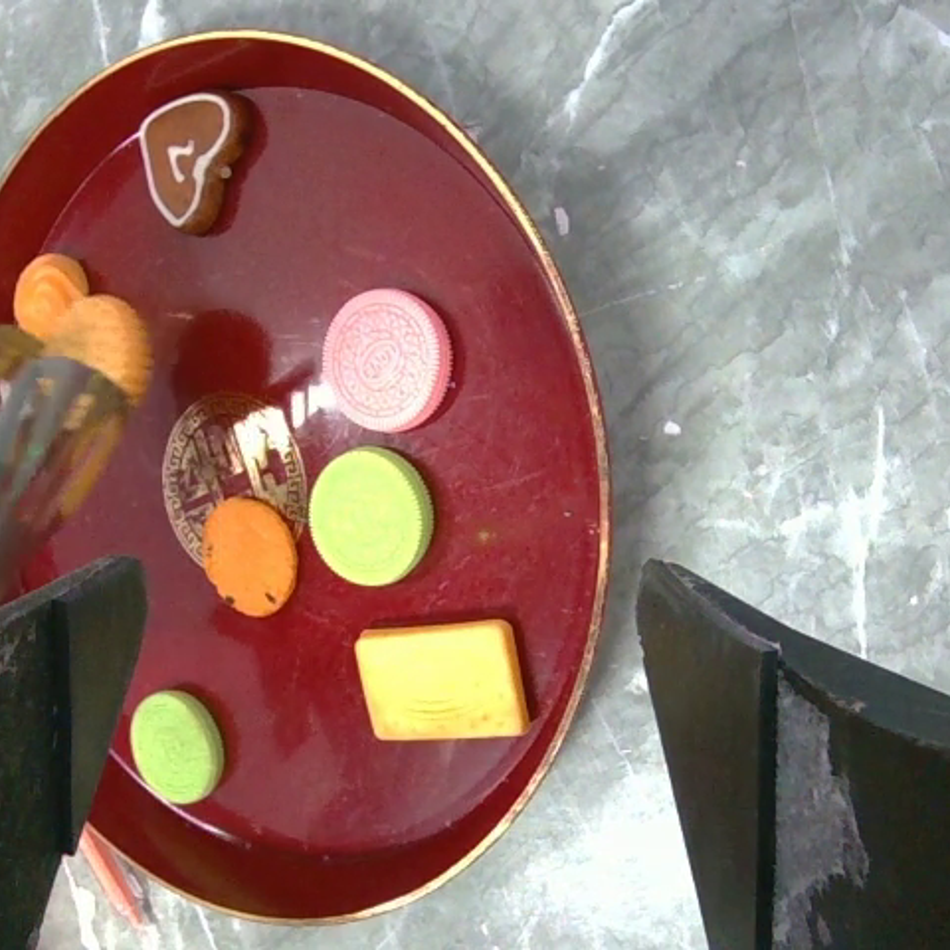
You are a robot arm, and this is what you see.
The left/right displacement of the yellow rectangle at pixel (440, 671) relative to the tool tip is 11 mm to the right.
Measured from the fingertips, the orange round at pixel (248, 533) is 166 mm away.
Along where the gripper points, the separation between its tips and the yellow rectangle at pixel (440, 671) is 43 mm.
